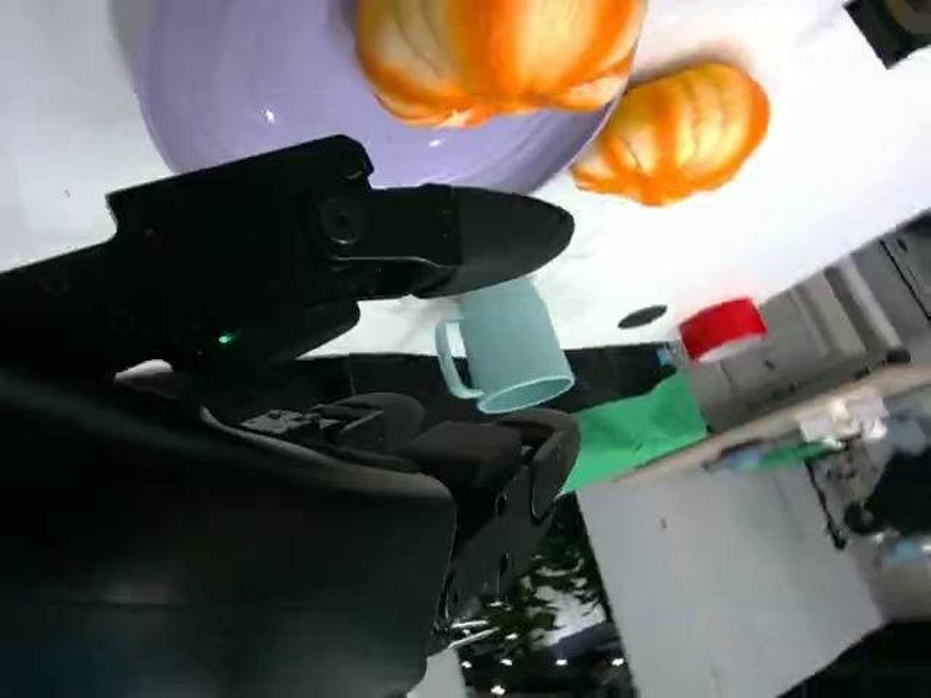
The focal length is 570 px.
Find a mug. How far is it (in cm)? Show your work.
Pixel: (502, 349)
Edges: (442, 372), (553, 329)
Size in pixels = √((553 - 442)² + (372 - 329)²) = 119 px
Actual size ≈ 9.5 cm
Distance from the camera = focal length × actual size / size in pixels = 570 × 9.5 / 119 = 45.5 cm
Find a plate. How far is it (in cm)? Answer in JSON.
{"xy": [248, 101], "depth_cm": 23.7}
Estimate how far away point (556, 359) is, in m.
0.44
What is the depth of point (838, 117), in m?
0.38
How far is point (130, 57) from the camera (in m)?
0.21
